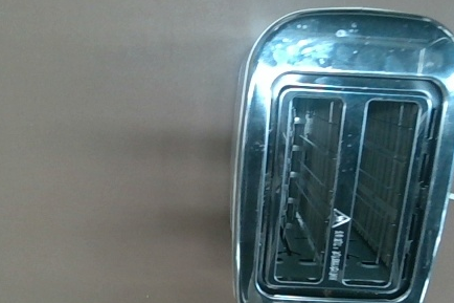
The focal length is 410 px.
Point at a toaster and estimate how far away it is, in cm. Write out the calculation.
Position in the image: (347, 170)
Endpoints: (234, 168), (452, 181)
Size in pixels = √((452 - 234)² + (181 - 168)²) = 218 px
Actual size ≈ 15.7 cm
Depth = focal length · actual size / size in pixels = 410 · 15.7 / 218 = 29.5 cm
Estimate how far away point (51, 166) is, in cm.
47.8
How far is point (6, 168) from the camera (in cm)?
48.0
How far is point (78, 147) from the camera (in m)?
0.472
